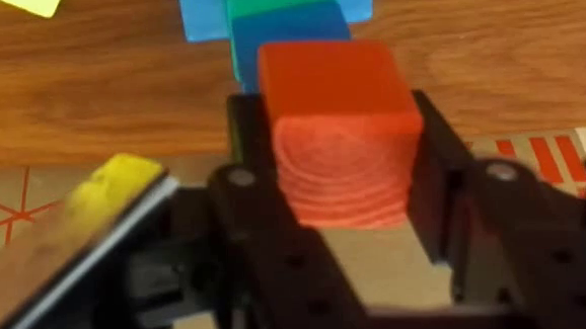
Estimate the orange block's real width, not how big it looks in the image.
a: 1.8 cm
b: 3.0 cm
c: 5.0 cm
b: 3.0 cm
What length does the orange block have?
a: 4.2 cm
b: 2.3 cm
a: 4.2 cm
